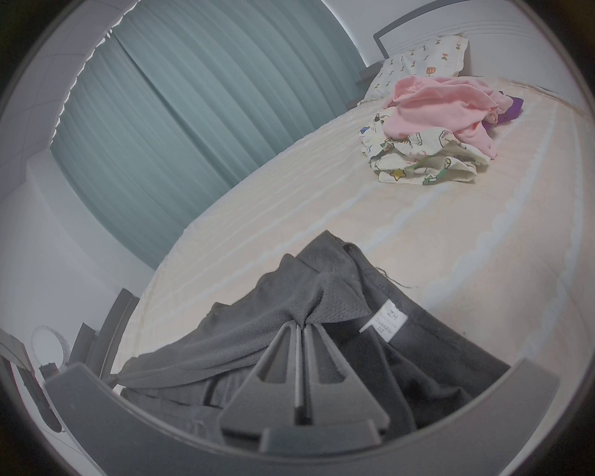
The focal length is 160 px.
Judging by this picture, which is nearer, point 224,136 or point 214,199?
point 224,136

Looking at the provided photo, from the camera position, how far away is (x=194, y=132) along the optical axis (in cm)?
104.9

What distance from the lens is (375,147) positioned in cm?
22.2

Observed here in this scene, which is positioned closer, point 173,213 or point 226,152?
point 226,152

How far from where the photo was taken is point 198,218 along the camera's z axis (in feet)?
3.49

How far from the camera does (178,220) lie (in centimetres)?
149.2

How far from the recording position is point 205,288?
10.57 inches

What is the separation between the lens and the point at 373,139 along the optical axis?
238mm

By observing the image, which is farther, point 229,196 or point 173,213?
point 173,213

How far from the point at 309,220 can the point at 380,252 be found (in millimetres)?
119

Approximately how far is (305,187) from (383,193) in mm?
177

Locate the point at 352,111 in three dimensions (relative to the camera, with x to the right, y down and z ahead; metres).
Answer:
(0.326, -0.748, 0.765)

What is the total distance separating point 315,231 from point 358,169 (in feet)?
0.45

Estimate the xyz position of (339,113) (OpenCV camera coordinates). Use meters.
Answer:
(0.376, -1.098, 1.172)

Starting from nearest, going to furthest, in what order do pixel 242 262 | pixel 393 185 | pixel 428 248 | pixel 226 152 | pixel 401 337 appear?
pixel 401 337
pixel 428 248
pixel 393 185
pixel 242 262
pixel 226 152

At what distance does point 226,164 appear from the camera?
4.139 feet

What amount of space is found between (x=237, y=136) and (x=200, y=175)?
0.49 metres

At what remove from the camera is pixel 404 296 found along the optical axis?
0.315 feet

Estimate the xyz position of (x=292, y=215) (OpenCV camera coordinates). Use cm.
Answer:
(-0.8, -3.8, 26.8)

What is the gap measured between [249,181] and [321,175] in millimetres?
616

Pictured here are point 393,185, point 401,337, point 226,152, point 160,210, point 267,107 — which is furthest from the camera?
point 160,210

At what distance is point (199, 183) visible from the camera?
1.31m

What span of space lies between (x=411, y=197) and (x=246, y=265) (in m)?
0.24
